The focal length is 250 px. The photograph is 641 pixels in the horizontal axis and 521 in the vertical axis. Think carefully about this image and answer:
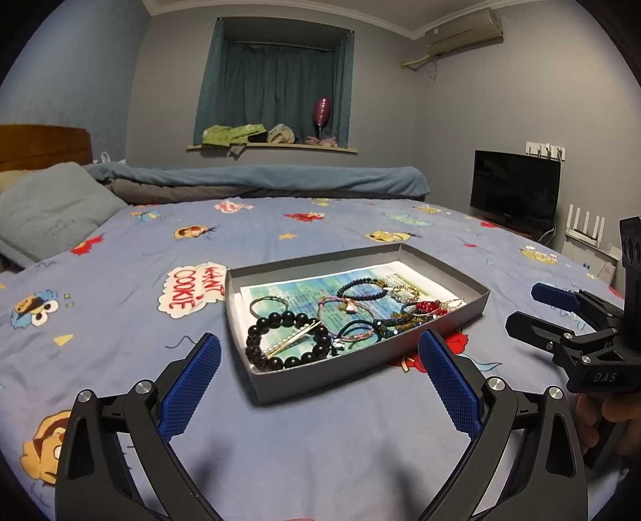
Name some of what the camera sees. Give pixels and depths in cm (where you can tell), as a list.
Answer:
- dark blue bead bracelet [363,287]
- shallow grey tray [321,378]: 17.6 cm
- thin ring bangle [268,302]
- cartoon-print blue bedsheet [121,321]: 21.7 cm
- rolled blue blanket [260,176]: 105.3 cm
- black TV [515,188]: 116.3 cm

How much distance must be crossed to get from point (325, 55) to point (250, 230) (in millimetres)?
2914

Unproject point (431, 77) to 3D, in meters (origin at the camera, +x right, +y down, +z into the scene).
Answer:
(1.152, -1.952, 1.830)

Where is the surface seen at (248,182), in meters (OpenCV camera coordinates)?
(-0.325, -0.369, 1.030)

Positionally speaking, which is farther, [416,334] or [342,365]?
[416,334]

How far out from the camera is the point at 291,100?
239.4 cm

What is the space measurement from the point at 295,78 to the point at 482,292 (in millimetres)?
3041

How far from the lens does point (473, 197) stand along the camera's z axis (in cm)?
152.9

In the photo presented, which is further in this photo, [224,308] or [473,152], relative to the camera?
[473,152]

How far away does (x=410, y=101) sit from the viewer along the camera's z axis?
2157mm

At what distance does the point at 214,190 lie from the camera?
975mm

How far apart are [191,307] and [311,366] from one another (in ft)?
0.600

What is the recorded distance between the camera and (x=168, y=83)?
4.745ft

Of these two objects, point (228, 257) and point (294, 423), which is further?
point (228, 257)

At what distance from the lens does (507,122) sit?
1.210m

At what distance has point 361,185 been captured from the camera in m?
1.167

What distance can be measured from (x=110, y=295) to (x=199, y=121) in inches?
83.62

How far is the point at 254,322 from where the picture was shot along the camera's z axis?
260mm
